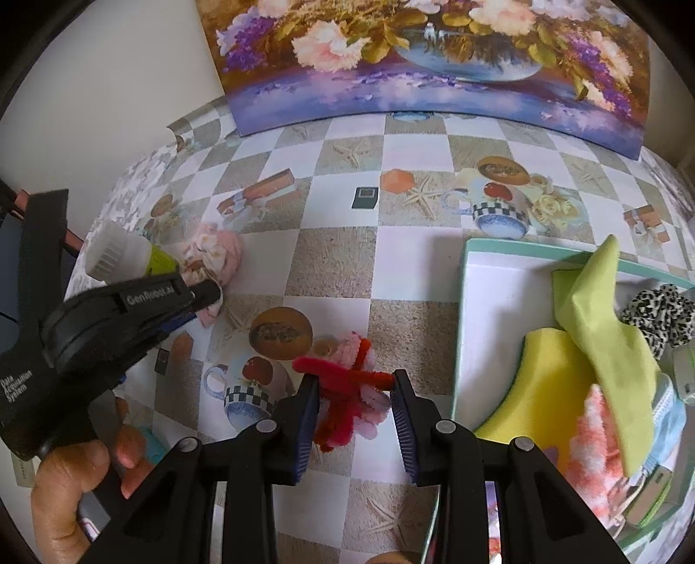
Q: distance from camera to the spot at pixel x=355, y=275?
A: 19.0 cm
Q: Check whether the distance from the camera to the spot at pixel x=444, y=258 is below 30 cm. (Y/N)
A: Y
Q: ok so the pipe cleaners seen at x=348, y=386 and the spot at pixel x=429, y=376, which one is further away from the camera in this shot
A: the spot at pixel x=429, y=376
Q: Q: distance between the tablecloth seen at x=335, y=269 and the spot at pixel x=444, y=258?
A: 8.0 cm
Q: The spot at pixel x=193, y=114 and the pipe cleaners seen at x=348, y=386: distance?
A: 47.7 cm
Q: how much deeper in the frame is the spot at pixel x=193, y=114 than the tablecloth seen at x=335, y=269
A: 10.3 cm
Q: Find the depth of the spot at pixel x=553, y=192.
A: 17.5 cm
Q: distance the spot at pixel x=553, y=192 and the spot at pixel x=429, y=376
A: 20.1 cm
